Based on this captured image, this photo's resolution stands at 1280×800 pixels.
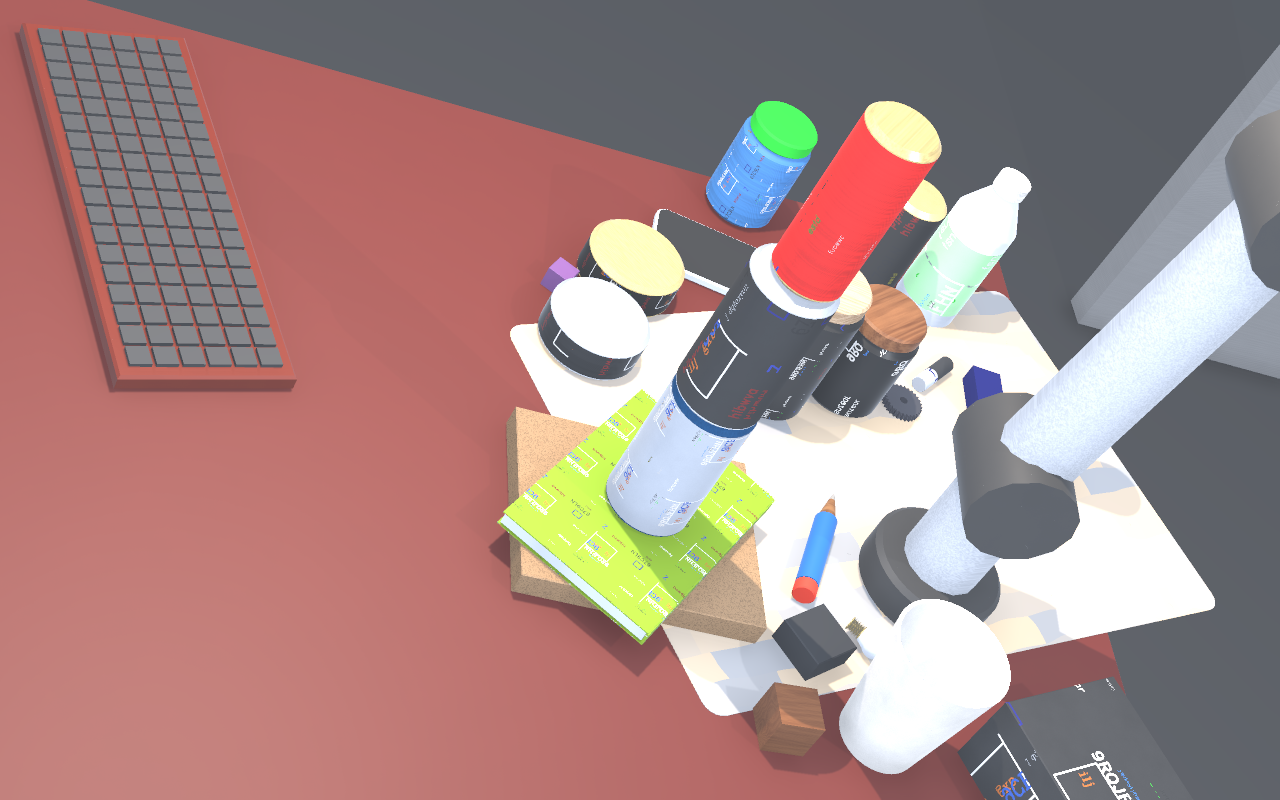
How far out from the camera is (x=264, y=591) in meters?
1.341

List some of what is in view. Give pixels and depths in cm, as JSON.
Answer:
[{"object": "keyboard", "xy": [154, 213], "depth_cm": 150.1}]

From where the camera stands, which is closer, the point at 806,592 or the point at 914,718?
the point at 914,718

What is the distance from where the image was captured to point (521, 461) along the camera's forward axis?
148.6 centimetres

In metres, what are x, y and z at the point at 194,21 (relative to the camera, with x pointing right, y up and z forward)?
(-0.618, 0.525, 2.853)

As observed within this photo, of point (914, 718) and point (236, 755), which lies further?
point (914, 718)

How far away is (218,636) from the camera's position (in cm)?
130.3

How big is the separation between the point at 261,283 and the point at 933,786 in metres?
0.609

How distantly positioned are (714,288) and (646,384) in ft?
0.491

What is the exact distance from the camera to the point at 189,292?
146.4 cm

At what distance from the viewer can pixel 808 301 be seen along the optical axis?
1.319 m

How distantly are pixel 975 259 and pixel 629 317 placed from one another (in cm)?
34.6

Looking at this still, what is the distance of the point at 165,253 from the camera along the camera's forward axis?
147.9 centimetres

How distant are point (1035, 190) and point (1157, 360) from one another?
84.93 inches

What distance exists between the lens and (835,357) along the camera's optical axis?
1.620 meters

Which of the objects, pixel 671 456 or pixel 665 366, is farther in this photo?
pixel 665 366

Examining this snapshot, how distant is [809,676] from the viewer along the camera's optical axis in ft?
4.878

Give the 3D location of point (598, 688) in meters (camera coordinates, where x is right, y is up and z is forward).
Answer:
(-0.028, -0.197, 1.406)
